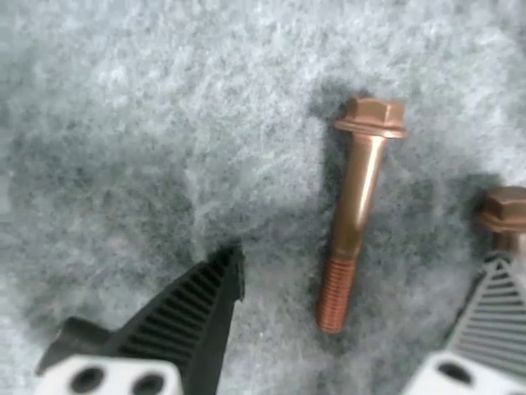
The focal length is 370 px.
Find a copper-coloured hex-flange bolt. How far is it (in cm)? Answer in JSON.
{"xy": [503, 213], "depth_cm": 11.1}
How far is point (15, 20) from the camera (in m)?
0.109
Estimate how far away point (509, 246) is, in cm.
11.1
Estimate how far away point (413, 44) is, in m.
0.115
